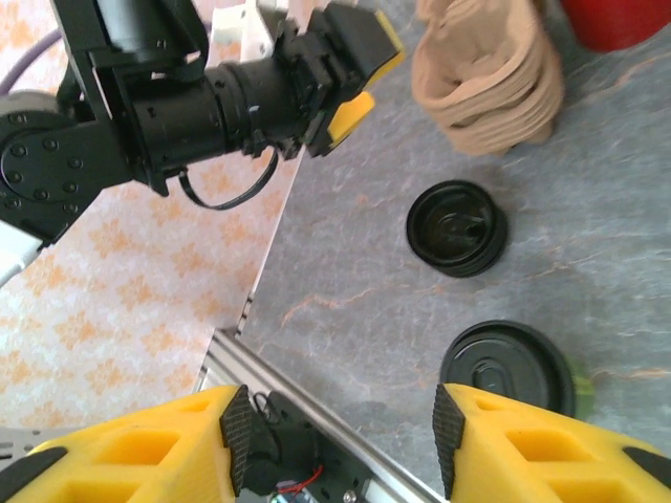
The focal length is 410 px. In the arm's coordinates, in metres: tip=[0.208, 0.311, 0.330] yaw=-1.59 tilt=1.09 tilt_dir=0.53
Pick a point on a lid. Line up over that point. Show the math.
Lid: at (506, 358)
Where the gripper would land: (642, 414)
Error right in the picture ≈ -0.044 m
Error up in the picture ≈ 0.033 m
Picture right, in the arm's axes = (cos(yaw), sin(yaw)) = (cos(-1.59), sin(-1.59)) = (-0.019, -1.000)
Picture up, in the arm's axes = (-sin(yaw), cos(yaw)) = (1.000, -0.019)
Move = error right × picture right + error up × picture up = -0.044 × (-0.019, -1.000) + 0.033 × (1.000, -0.019) = (0.034, 0.043) m
Target = tip + move = (0.208, 0.311) + (0.034, 0.043) = (0.242, 0.354) m
Length of the move = √(0.034² + 0.043²) = 0.055 m
Lined up already (within 0.02 m)? 0.055 ≥ 0.02, so no
